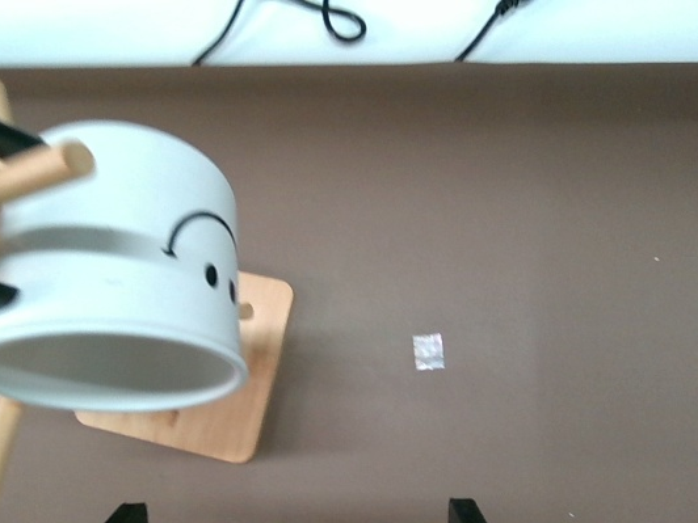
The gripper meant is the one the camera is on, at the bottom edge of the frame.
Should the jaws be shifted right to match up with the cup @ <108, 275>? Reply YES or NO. NO
